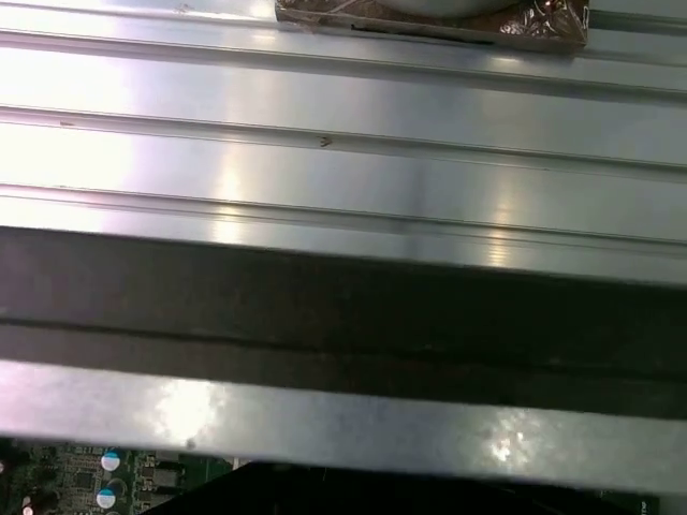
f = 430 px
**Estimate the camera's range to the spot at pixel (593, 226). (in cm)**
22.0 centimetres

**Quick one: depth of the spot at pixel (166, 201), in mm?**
218 millimetres

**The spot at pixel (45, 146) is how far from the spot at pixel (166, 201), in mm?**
69 millimetres

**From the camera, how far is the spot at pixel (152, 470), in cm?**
17.9 centimetres

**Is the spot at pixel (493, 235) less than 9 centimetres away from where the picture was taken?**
No

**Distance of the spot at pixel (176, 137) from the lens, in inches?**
8.7 inches

